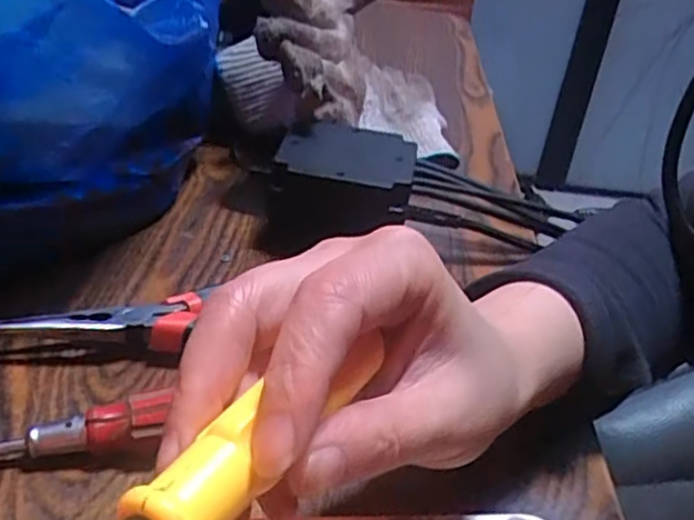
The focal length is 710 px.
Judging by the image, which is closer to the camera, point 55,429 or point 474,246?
point 55,429

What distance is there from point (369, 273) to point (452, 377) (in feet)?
0.135

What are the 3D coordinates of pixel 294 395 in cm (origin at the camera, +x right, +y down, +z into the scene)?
(-1.1, 2.8, 14.8)

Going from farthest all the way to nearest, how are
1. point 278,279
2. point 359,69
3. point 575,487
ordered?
point 359,69, point 575,487, point 278,279

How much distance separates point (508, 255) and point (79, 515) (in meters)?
0.272

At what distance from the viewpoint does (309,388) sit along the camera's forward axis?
149 millimetres

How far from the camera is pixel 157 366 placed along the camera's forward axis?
313mm

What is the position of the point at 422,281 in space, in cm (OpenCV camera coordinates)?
(2.0, 0.6, 18.6)

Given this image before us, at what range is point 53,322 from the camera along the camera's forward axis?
305 millimetres

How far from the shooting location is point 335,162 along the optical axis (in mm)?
394

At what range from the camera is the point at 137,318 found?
0.314 m

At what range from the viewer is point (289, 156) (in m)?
0.391

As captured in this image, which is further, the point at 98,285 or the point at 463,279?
the point at 463,279

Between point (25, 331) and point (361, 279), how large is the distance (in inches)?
7.74

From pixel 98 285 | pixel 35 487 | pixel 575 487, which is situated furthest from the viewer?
pixel 98 285

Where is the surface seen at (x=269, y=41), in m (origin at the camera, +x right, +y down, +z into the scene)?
(-0.043, -0.121, 0.394)

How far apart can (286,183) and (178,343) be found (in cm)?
11.0

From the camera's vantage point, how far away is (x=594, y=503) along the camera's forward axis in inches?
10.98

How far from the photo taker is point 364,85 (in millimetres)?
481

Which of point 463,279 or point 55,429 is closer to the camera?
point 55,429

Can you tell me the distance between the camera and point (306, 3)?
1.433ft

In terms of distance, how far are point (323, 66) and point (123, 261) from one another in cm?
16.7

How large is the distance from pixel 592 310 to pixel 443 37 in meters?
0.588
